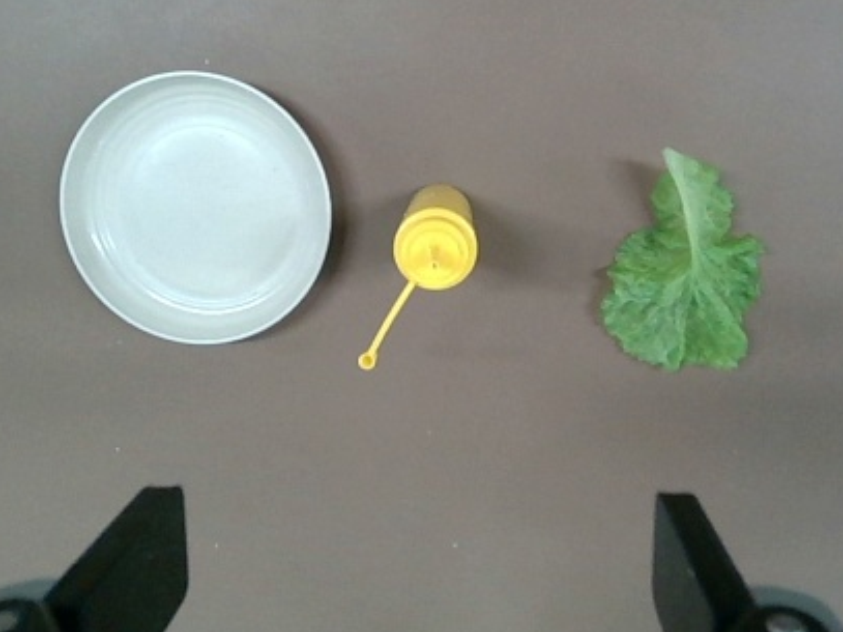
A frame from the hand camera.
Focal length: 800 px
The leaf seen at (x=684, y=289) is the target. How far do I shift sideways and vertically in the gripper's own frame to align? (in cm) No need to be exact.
It's 16 cm to the right and 4 cm down in the gripper's frame.
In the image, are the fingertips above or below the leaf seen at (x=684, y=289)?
The fingertips appear below the leaf seen at (x=684, y=289) in the image.
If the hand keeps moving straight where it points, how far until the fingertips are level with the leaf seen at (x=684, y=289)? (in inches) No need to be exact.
Looks like 16 in.
